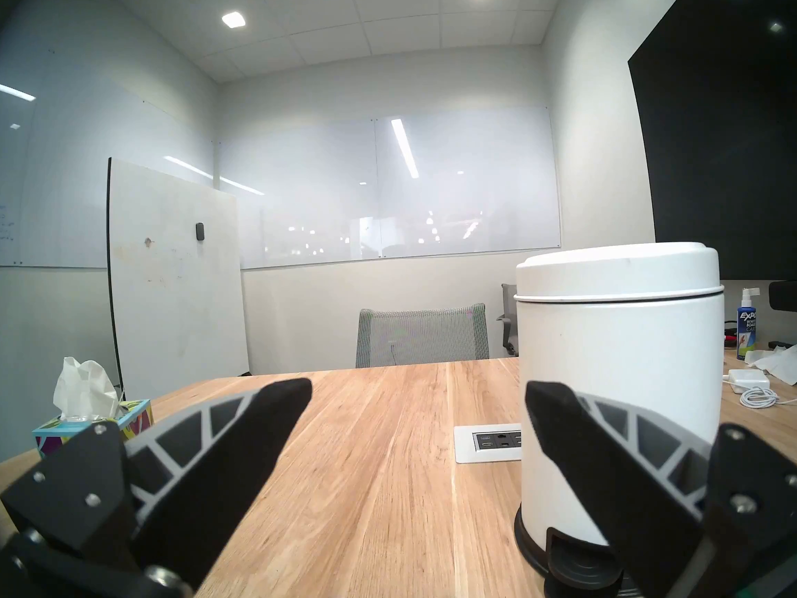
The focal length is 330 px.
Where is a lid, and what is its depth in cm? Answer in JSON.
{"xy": [647, 270], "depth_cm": 19.9}
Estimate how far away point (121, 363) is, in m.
1.590
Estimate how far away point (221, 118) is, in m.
2.919
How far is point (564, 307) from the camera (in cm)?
23.2
